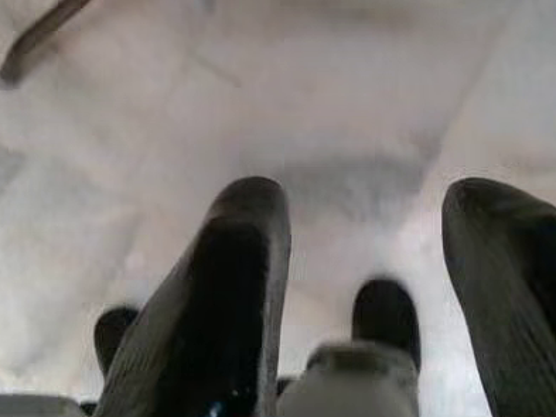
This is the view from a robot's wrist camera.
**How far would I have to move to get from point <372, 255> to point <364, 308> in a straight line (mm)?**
59

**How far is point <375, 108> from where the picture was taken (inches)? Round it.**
26

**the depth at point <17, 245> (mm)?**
713

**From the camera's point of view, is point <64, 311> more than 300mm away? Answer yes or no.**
Yes

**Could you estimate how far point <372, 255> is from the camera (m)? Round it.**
0.64

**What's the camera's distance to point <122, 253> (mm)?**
687

